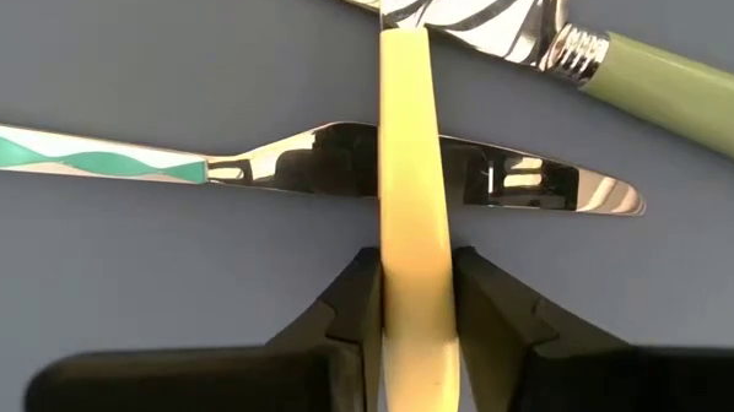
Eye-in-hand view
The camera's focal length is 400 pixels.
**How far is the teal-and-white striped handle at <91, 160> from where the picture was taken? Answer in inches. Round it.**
approx. 4 in

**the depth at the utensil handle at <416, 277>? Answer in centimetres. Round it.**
approx. 9 cm

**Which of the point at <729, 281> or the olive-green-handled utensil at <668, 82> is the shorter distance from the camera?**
the olive-green-handled utensil at <668, 82>

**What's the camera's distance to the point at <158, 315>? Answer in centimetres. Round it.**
approx. 12 cm

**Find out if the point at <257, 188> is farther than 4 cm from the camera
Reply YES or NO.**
YES

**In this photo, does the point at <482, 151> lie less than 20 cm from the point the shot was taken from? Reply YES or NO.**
YES

